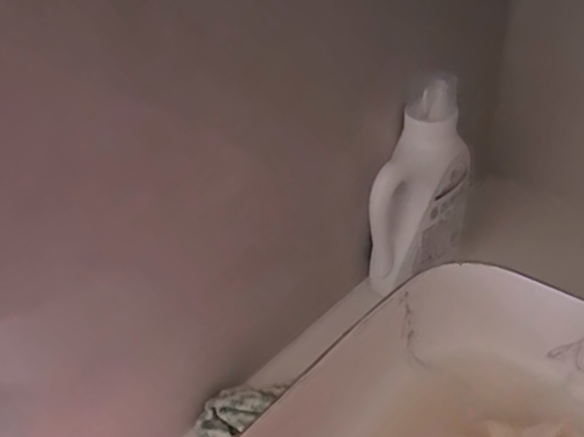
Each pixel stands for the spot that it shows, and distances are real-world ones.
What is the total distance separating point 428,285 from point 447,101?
0.196 m

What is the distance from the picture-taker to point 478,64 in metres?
0.799

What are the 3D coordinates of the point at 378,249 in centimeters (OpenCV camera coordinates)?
(9.8, 3.5, 66.8)

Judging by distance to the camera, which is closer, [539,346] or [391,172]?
[539,346]

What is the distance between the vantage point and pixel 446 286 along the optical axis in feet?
1.829

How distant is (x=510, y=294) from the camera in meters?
0.552

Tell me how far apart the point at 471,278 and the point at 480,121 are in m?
0.345

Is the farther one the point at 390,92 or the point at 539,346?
the point at 390,92

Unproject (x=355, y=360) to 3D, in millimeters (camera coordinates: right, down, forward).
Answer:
(54, 121, 500)

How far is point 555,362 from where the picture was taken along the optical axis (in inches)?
21.30

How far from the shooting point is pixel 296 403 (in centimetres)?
46.0

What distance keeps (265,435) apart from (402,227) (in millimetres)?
298

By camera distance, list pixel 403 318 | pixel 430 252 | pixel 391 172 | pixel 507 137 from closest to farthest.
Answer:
pixel 403 318 → pixel 391 172 → pixel 430 252 → pixel 507 137

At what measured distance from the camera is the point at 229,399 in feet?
1.861

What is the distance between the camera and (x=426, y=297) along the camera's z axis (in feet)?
1.829

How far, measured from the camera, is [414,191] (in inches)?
24.72

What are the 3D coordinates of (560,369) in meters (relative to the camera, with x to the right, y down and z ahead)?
(0.245, 0.138, 0.539)

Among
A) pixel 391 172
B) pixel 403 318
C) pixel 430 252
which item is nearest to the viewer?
pixel 403 318

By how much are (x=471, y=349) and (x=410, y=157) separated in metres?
0.202

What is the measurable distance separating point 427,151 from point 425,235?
10.6 centimetres

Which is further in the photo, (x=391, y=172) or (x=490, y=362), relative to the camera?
(x=391, y=172)

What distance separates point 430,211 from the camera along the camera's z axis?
650 millimetres

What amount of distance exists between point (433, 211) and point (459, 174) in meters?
0.051
